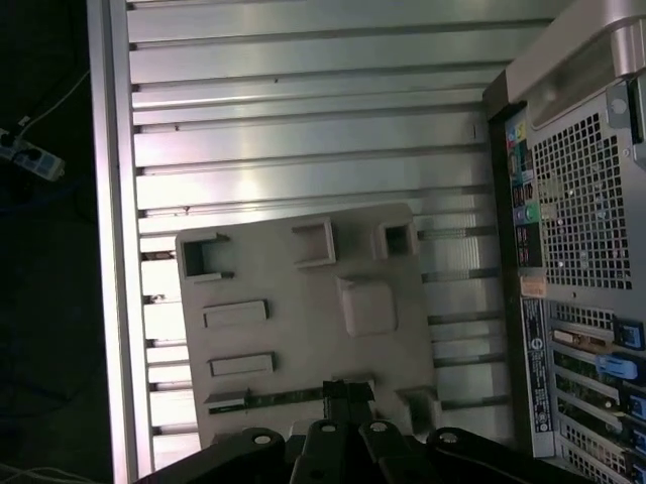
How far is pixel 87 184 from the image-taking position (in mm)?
1158

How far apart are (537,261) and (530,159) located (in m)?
0.083

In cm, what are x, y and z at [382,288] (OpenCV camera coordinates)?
(3.3, 2.3, 22.4)

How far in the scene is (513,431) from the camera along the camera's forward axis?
0.366 metres

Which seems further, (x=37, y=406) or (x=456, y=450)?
(x=37, y=406)

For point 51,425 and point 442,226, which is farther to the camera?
point 51,425

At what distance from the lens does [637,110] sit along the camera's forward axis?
224 mm

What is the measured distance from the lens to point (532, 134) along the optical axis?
316mm

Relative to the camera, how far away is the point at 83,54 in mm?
1179

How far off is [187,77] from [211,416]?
31.1 cm

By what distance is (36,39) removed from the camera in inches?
46.36

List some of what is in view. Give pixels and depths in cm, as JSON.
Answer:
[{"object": "long thin dark strip", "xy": [262, 399], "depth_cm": 35.0}, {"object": "grey fixture plate", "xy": [304, 333], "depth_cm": 35.7}]

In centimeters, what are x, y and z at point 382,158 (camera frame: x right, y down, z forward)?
(5.5, -8.2, 37.3)

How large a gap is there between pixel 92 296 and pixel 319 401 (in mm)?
1037

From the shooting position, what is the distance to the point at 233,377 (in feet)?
1.131

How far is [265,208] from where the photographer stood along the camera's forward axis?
0.369 metres

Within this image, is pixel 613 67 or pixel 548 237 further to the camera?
pixel 548 237

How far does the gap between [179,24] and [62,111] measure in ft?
3.402
